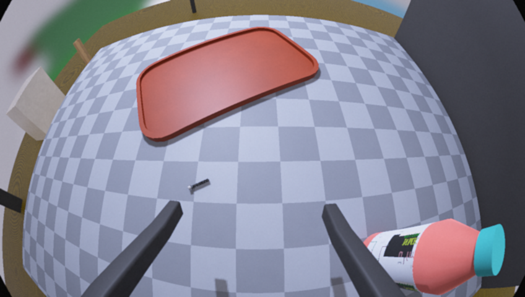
- how much left or right till im lined up with the tray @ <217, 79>
- 6.5 centimeters left.
- How far the fingers are from the bolt?
- 9.4 centimeters.
- Where does the bottle sit laterally compared with the fingertips?
- 11.5 centimeters right.
- What's the left-right and up-down distance between where the gripper is pointing and point <153, 142>?
- 14.0 centimeters left and 1.2 centimeters up.
- Quick one: lateral offset from the jaws to point <403, 129>?
- 23.2 centimeters right.
